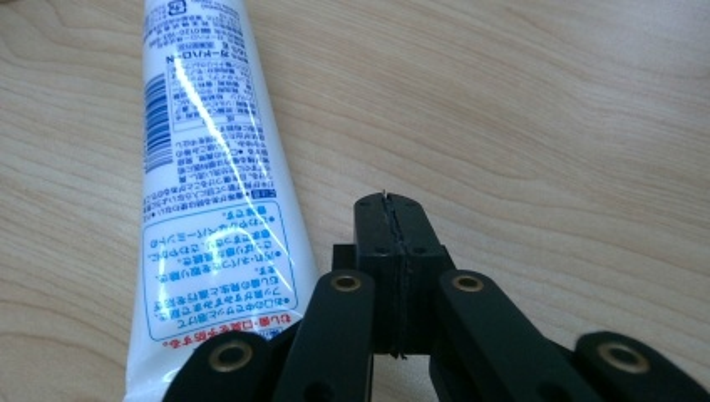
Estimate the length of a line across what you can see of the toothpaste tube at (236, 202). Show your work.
True size ≈ 4.6 cm
Edge pixels: (142, 198), (298, 206)
Apparent size = sqrt((298 - 142)^2 + (206 - 198)^2) = 156 px
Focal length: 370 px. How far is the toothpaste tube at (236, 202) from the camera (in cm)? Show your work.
Depth = focal length * true size / apparent size = 370 * 4.6 / 156 = 10.9 cm
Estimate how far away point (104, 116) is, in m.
0.15
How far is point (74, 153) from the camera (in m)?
0.14
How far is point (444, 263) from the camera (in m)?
0.08
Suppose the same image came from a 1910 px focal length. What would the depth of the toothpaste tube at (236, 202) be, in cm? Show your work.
Depth = focal length * true size / apparent size = 1910 * 4.6 / 156 = 56.3 cm
